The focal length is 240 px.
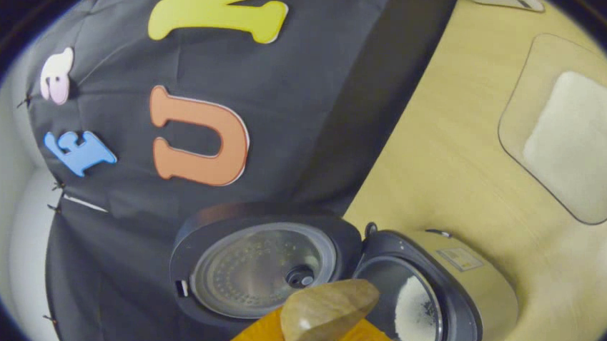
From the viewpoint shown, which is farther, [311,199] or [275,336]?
[311,199]

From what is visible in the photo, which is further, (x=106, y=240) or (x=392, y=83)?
(x=106, y=240)

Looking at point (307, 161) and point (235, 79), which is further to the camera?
point (307, 161)

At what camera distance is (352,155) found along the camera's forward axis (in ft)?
2.151

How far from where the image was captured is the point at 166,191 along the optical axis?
691mm

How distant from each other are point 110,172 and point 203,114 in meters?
0.461

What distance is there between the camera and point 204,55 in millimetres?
429

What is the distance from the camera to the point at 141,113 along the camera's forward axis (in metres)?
0.508

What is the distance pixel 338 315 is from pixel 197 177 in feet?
2.224

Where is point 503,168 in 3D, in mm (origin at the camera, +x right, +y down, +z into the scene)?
(321, -27, 282)

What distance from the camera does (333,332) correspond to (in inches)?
2.78

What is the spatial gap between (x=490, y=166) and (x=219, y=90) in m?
0.569

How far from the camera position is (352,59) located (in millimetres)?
456

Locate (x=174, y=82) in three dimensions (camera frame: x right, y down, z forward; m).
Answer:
(-0.296, -0.256, 0.465)

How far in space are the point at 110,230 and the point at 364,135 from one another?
102.8cm

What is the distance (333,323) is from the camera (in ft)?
0.229

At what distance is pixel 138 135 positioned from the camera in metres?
0.550
